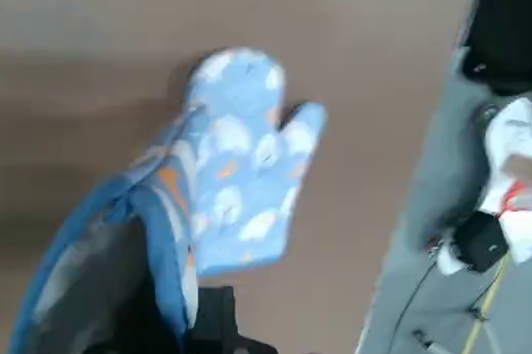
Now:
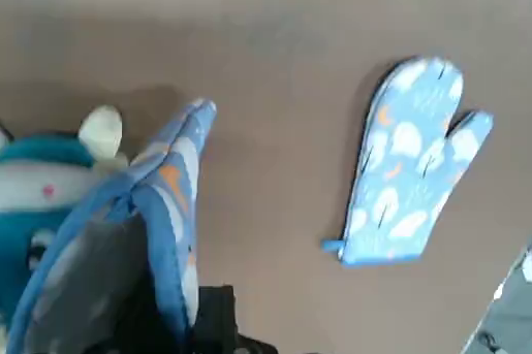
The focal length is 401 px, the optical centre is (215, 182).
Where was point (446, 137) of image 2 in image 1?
[279, 131]
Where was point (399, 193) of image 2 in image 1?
[238, 193]
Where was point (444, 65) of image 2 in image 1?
[254, 56]
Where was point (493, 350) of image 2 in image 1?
[426, 345]
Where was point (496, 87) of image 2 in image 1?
[321, 78]
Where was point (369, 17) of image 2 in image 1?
[163, 9]
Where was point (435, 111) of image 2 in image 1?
[256, 104]
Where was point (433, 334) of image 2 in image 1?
[320, 338]
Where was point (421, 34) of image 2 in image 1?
[227, 26]
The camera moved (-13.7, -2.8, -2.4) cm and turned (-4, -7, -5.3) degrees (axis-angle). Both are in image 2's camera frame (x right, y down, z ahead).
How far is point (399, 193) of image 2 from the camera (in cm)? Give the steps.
Match in image 1: (238, 193)
Lens distortion: small
Without the rotation = (238, 193) rotated by (4, 7, 5.3) degrees = (288, 169)
Parallax in x = 288 − 399 = -111 px
Pixels from centre = 288 − 215 = 73 px
Depth = (focal length × move right − pixels from centre × move ahead) ÷ parallax = (401 × (-13.7) − 73 × (-2.4)) ÷ (-111) = (-5493.7 − (-175.2)) ÷ (-111) = -5318.5 ÷ (-111) = 47.9 cm
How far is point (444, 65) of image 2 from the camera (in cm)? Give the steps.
Match in image 1: (254, 56)
Lens distortion: small
Without the rotation = (254, 56) rotated by (4, 7, 5.3) degrees = (319, 28)
Parallax in x = 319 − 444 = -125 px
Pixels from centre = 319 − 215 = 104 px
Depth = (focal length × move right − pixels from centre × move ahead) ÷ parallax = (401 × (-13.7) − 104 × (-2.4)) ÷ (-125) = (-5493.7 − (-249.6)) ÷ (-125) = -5244.1 ÷ (-125) = 42.0 cm
